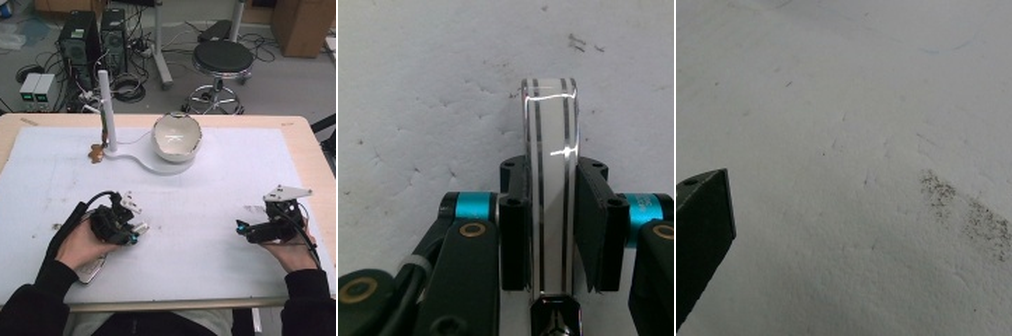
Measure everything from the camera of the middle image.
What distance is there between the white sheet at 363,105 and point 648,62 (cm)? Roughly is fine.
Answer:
Roughly 12 centimeters in a straight line.
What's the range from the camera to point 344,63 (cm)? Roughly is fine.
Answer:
13 centimeters, roughly.
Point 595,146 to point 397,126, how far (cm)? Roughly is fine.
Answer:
Roughly 8 centimeters.
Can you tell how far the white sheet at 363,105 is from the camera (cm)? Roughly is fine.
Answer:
I'd estimate 12 centimeters.
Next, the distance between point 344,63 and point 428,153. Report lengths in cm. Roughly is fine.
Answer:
5 centimeters or so.
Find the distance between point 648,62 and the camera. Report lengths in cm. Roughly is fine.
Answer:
Roughly 12 centimeters.
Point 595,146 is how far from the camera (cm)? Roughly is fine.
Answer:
It's about 12 centimeters away.
